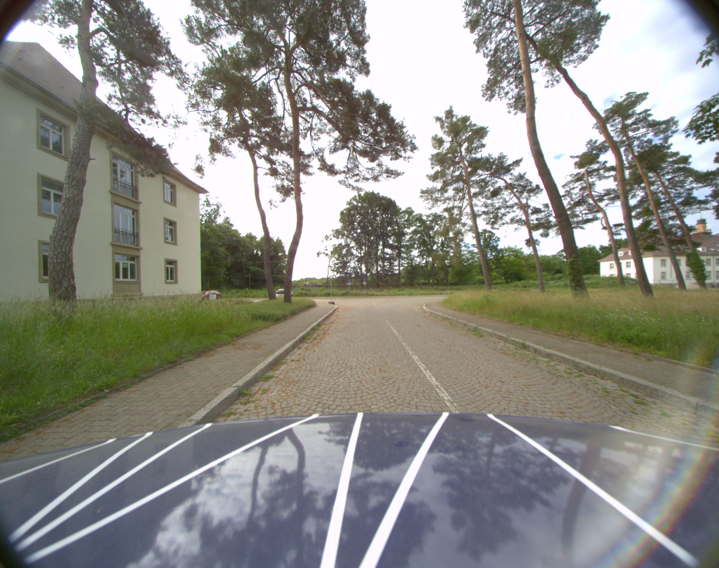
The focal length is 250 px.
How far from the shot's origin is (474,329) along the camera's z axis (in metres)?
9.28

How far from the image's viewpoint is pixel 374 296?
4055 centimetres

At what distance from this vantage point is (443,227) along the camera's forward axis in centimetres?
2986

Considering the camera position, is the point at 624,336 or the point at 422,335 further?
the point at 422,335

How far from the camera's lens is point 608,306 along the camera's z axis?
7953 mm

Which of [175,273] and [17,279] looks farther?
[175,273]

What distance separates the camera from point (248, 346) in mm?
6997

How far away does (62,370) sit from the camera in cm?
386

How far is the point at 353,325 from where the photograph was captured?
1122 cm

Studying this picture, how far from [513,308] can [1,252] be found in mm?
22991

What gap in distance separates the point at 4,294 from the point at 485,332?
2142 centimetres

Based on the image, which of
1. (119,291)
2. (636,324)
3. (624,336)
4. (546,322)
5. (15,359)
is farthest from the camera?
(119,291)

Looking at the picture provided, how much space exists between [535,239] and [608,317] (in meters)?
23.7

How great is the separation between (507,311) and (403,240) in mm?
68060

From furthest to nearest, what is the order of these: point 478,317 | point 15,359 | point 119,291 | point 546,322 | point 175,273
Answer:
point 175,273 → point 119,291 → point 478,317 → point 546,322 → point 15,359

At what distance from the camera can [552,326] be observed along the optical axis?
7962mm

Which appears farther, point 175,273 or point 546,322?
point 175,273

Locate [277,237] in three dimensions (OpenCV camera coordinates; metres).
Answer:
(-23.03, -13.46, 69.60)

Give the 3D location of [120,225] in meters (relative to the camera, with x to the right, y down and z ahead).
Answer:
(-16.99, -4.34, 17.87)

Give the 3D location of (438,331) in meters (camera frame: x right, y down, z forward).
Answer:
(2.97, 1.68, 9.60)

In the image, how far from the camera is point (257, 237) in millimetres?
71402

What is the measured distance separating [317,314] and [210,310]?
7.24m

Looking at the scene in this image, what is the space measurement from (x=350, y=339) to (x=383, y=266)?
64.2 meters
